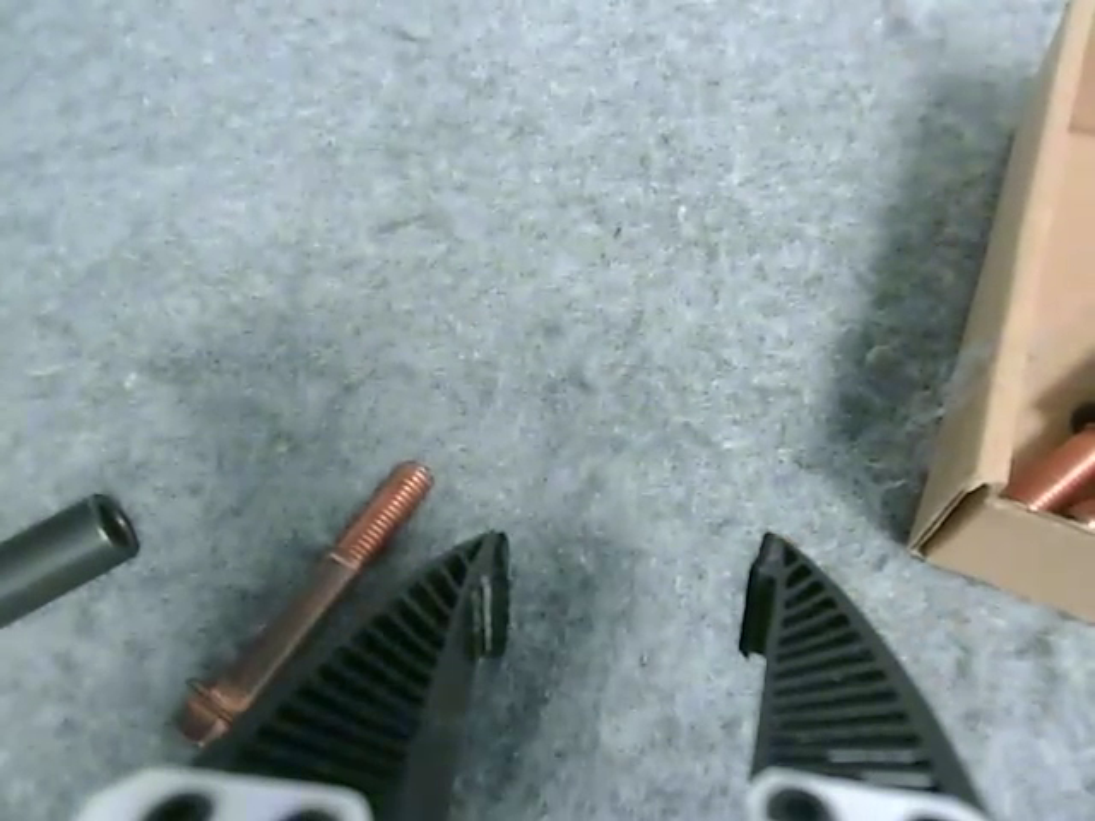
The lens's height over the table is 16.4 cm.
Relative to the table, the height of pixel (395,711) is 7.0 cm.
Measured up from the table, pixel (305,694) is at 7.1 cm.
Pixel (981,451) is 3.7 cm above the table.
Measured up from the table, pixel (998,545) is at 1.9 cm.
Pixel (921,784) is 8.1 cm above the table.
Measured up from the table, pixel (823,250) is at 0.0 cm.
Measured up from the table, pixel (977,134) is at 0.0 cm.
